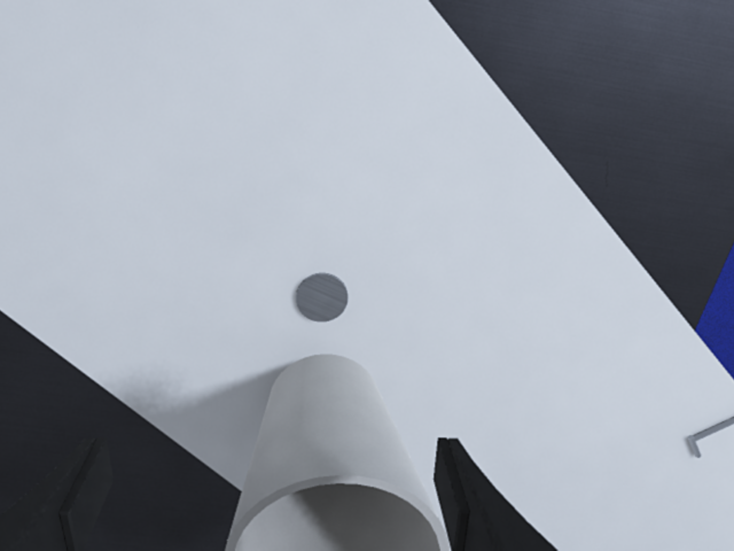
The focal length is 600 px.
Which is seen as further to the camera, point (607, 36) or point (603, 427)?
point (603, 427)

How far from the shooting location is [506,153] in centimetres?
24.0

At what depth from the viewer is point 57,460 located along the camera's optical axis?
27.0 cm

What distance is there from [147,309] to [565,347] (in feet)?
0.609

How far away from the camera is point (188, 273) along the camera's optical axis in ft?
0.798

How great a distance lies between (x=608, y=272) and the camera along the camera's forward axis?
26.5 cm

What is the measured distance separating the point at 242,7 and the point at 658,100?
162mm

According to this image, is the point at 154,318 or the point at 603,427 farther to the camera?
the point at 603,427

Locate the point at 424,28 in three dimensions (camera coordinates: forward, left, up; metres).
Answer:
(0.219, -0.021, 0.090)

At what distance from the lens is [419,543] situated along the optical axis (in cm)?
21.0

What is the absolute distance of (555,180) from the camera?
0.808 feet

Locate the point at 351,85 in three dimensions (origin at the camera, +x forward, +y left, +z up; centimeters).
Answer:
(22.3, 0.6, 7.1)

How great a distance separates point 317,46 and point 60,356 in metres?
0.169

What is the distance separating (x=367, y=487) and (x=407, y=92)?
0.161 metres

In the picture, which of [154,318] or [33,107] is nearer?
[33,107]

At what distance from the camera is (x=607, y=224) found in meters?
0.256

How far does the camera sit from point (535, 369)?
10.99 inches
